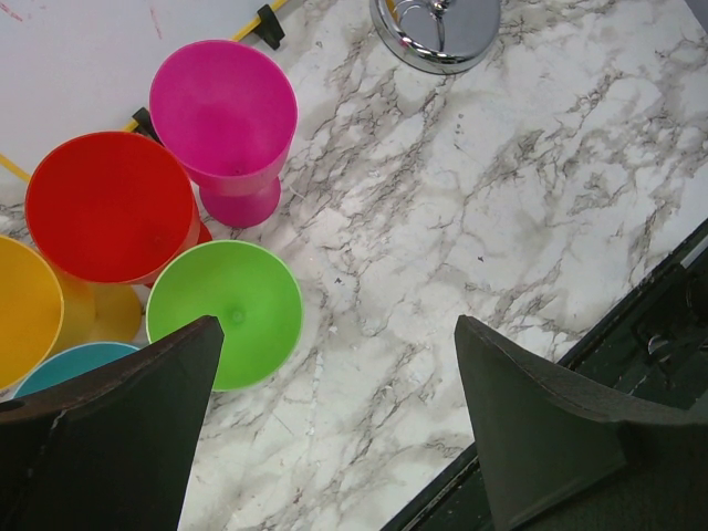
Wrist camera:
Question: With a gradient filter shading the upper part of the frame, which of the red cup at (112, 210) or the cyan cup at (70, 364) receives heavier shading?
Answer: the red cup

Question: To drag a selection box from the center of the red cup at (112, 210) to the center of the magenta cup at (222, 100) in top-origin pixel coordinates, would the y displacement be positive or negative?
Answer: negative

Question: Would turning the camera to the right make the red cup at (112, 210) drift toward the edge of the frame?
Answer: yes

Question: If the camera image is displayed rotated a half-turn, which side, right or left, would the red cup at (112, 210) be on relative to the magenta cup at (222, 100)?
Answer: right

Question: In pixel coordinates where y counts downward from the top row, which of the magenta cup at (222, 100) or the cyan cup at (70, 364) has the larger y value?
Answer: the cyan cup

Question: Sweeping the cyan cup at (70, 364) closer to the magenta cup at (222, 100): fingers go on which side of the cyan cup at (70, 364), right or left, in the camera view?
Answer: left

